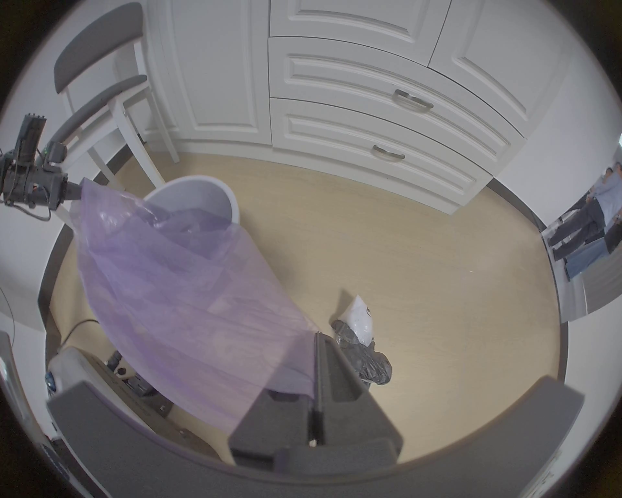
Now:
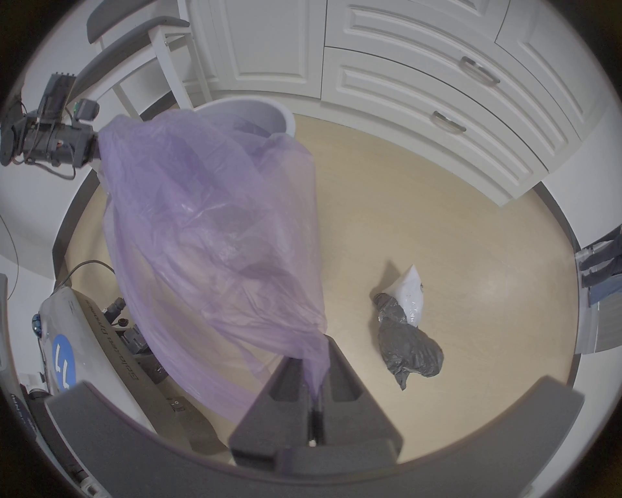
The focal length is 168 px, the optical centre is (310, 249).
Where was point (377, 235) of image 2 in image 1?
[330, 268]
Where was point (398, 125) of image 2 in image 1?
[343, 161]
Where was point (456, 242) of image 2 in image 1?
[405, 260]
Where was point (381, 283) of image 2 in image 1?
[337, 310]
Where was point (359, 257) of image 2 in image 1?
[316, 290]
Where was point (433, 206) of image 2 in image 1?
[381, 231]
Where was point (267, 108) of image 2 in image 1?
[218, 188]
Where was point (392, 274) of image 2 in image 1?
[346, 301]
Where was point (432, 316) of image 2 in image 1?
[389, 330]
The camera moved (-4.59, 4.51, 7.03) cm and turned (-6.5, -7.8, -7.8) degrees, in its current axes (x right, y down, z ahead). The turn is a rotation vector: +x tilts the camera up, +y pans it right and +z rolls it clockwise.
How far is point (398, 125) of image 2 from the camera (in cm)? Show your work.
In image 1: (343, 161)
Lens distortion: too large to triangulate
Depth by eye ≈ 42.6 cm
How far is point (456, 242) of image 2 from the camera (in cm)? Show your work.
In image 1: (405, 260)
Lens distortion: too large to triangulate
Depth by eye ≈ 37.9 cm
